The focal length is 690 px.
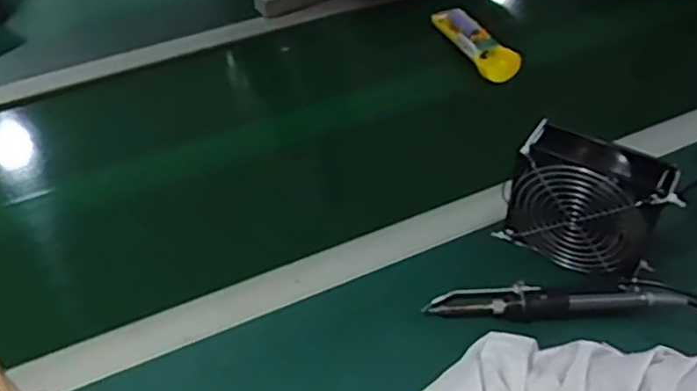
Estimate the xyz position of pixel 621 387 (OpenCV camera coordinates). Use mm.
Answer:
(134, 94, 338)

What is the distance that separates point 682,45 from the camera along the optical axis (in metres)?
0.923

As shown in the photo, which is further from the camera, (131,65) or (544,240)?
(131,65)

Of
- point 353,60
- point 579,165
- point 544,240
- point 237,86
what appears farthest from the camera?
point 237,86

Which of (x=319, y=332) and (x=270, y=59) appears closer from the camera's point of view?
(x=319, y=332)

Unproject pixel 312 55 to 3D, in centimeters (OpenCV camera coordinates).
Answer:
(-5.0, -19.3, 95.3)

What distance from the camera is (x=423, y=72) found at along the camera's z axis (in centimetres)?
89.8

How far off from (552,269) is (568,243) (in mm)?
32

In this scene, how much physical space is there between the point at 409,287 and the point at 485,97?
13.76 inches

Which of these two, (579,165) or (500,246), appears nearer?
(579,165)

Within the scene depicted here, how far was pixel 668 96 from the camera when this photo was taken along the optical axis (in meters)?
1.056

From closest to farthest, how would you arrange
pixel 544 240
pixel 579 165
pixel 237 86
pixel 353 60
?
pixel 579 165
pixel 544 240
pixel 353 60
pixel 237 86

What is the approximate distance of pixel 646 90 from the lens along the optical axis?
1022 mm

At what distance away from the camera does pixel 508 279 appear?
594 millimetres

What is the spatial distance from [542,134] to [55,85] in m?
0.700

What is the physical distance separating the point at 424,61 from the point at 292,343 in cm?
46.2

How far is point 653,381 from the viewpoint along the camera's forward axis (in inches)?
13.15

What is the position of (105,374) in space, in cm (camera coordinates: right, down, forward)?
(-19.8, 14.6, 56.8)

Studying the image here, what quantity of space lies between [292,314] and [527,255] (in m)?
0.216

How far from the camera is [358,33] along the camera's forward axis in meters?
0.968

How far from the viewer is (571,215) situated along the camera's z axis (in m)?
0.565

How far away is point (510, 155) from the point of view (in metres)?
0.988

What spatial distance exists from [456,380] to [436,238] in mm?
271
